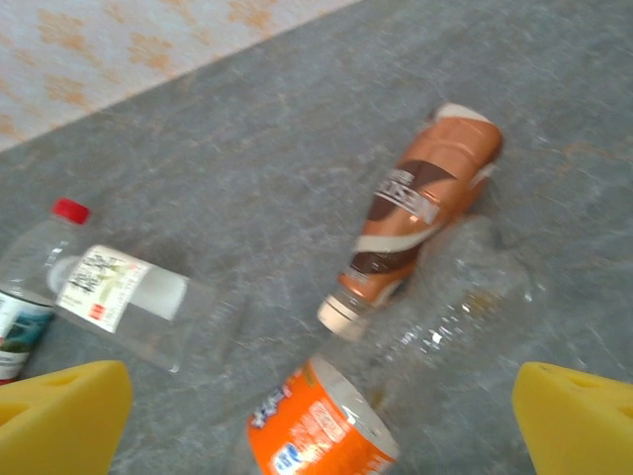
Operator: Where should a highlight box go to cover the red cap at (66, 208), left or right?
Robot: left
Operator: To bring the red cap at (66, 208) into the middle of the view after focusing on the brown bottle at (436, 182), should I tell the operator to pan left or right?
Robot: left
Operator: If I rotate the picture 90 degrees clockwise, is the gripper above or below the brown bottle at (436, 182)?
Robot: above
